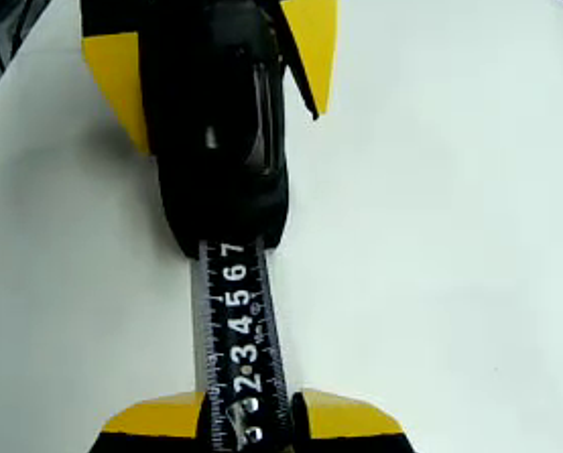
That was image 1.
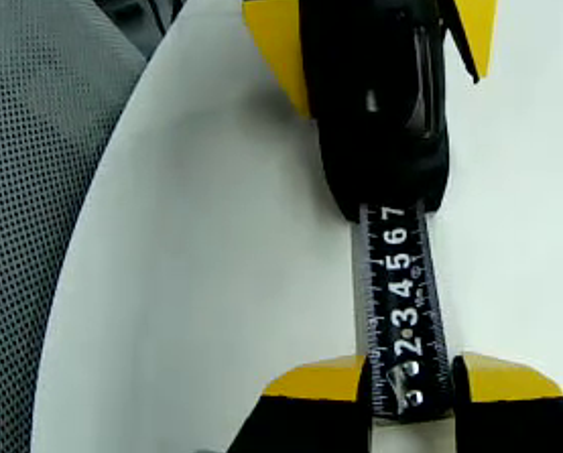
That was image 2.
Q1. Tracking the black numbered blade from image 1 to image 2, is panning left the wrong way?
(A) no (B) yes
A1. B

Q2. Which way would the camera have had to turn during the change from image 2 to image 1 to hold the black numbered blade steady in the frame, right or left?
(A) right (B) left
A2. B

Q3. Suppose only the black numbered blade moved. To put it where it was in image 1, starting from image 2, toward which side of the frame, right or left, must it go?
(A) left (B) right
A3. A

